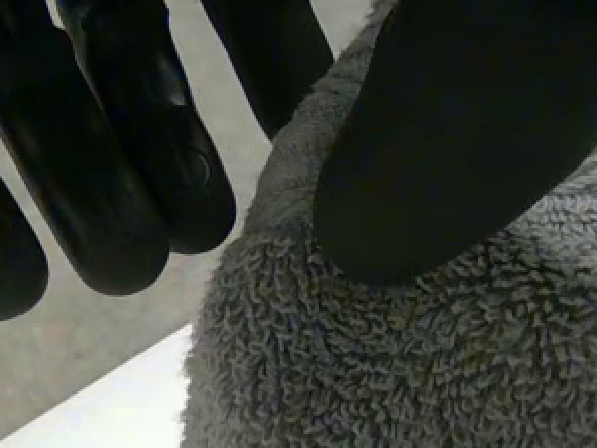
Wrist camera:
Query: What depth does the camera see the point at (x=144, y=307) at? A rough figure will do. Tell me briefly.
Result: Approximately 719 mm.
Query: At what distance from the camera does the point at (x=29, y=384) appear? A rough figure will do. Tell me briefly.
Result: 692 mm from the camera.
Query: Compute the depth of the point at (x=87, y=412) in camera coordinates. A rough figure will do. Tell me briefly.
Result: About 654 mm from the camera.
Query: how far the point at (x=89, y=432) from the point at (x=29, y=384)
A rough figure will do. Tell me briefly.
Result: Just about 112 mm.
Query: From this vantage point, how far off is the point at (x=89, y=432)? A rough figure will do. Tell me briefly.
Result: It's roughly 614 mm from the lens.
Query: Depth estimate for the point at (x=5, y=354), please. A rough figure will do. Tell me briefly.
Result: I'd say 680 mm.
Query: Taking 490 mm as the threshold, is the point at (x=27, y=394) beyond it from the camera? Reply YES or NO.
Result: YES
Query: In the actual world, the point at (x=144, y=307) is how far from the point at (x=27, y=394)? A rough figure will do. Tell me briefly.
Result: Around 134 mm, point to point.
